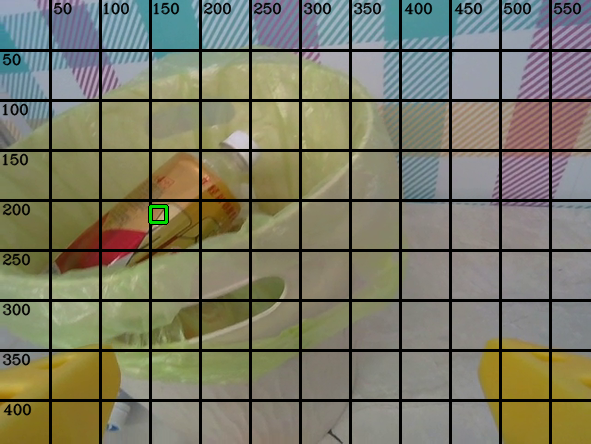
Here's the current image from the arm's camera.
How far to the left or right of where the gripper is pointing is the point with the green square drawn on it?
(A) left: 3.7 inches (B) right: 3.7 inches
A
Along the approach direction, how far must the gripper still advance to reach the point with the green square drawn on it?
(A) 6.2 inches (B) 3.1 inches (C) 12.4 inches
A
